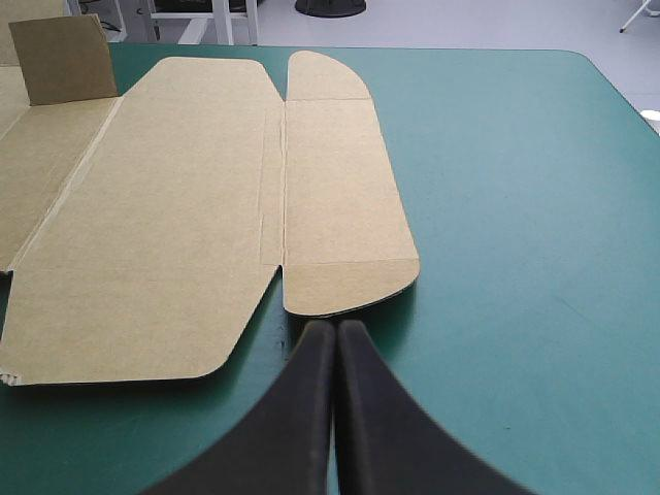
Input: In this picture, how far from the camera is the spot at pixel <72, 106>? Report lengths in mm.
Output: 554 millimetres
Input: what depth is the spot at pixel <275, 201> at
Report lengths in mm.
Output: 430 millimetres
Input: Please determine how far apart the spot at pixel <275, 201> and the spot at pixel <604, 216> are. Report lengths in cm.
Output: 27.2 centimetres
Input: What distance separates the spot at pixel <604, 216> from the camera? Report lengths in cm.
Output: 42.2 centimetres
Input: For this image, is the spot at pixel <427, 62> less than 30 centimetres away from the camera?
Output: no
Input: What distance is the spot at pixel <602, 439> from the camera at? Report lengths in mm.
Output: 272 millimetres
